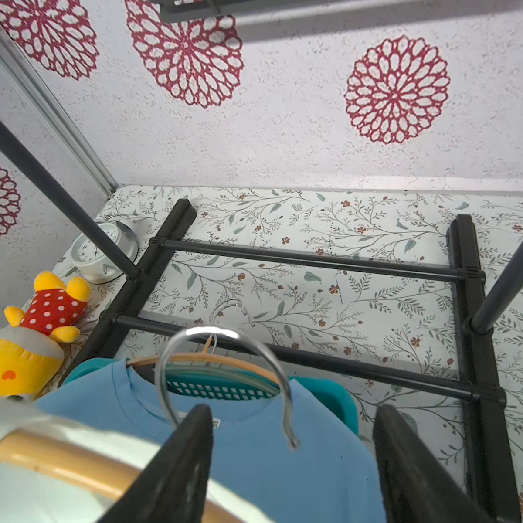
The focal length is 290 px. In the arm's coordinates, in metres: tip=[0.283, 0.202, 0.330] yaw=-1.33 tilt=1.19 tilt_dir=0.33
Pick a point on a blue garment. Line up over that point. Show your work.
Blue garment: pixel (313, 483)
Spot straight below the gripper: (343, 485)
Offset right in the picture ≈ -0.025 m
Offset up in the picture ≈ 0.001 m
Picture right, in the arm's axes = (cos(yaw), sin(yaw)) = (cos(-1.33), sin(-1.33)) = (0.238, -0.971)
Picture up, in the arm's axes = (-sin(yaw), cos(yaw)) = (0.971, 0.238)
Move = offset right * picture right + offset up * picture up = -0.025 * (0.238, -0.971) + 0.001 * (0.971, 0.238) = (-0.005, 0.025) m
New position = tip + move = (0.283, 0.202) + (-0.005, 0.025) = (0.278, 0.227) m
Length of the move = sqrt((-0.005)^2 + 0.025^2) = 0.025 m
Already lined up (within 0.02 m)? 0.025 >= 0.02, so no
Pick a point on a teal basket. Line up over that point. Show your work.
Teal basket: pixel (191, 382)
Spot straight below the gripper: (343, 485)
Offset right in the picture ≈ -0.169 m
Offset up in the picture ≈ 0.093 m
Picture right, in the arm's axes = (cos(yaw), sin(yaw)) = (cos(-1.33), sin(-1.33)) = (0.238, -0.971)
Picture up, in the arm's axes = (-sin(yaw), cos(yaw)) = (0.971, 0.238)
Move = offset right * picture right + offset up * picture up = -0.169 * (0.238, -0.971) + 0.093 * (0.971, 0.238) = (0.050, 0.186) m
New position = tip + move = (0.283, 0.202) + (0.050, 0.186) = (0.333, 0.388) m
Length of the move = sqrt(0.050^2 + 0.186^2) = 0.193 m
Already lined up (within 0.02 m)? 0.193 >= 0.02, so no
